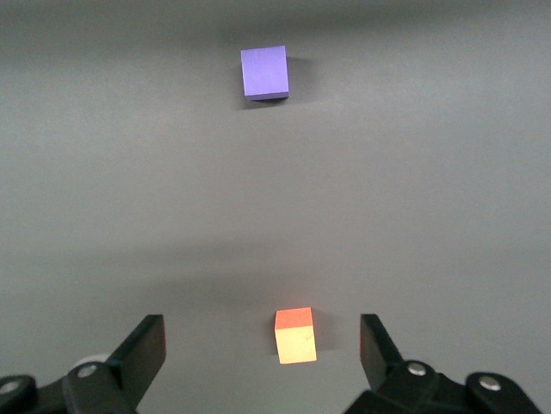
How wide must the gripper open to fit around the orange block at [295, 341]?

Approximately 2.4 inches.

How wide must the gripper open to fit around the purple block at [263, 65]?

Approximately 2.3 inches.

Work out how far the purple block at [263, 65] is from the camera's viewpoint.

17.5 inches, roughly.

